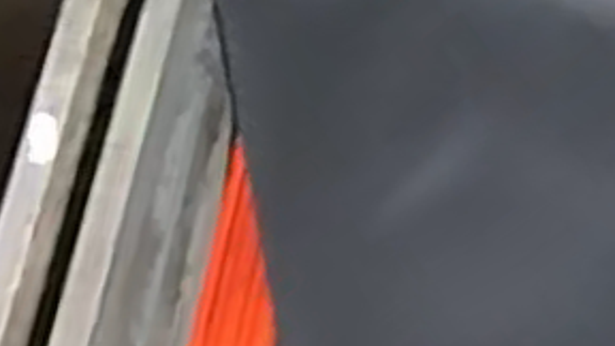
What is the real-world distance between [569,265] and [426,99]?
3.52 inches

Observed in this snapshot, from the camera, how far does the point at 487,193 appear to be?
535mm

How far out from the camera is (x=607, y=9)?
546mm

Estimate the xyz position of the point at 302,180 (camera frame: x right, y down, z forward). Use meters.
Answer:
(-0.002, 0.003, 0.543)

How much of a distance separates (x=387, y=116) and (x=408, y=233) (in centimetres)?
5.0

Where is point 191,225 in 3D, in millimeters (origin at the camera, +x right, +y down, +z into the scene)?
(-48, 22, 545)

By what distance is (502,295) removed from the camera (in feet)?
1.73

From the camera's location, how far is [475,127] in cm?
54.1

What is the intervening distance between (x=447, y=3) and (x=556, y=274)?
0.12 metres

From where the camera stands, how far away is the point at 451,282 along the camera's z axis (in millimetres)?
529

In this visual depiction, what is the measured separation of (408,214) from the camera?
53.8 cm

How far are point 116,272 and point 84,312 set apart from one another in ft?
0.09

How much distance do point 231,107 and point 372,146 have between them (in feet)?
0.20

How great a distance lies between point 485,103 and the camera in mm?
543

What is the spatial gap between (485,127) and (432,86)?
0.093ft

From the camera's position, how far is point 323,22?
1.837ft

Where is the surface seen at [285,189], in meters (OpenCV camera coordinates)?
(-0.009, 0.007, 0.541)

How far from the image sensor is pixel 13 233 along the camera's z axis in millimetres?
516
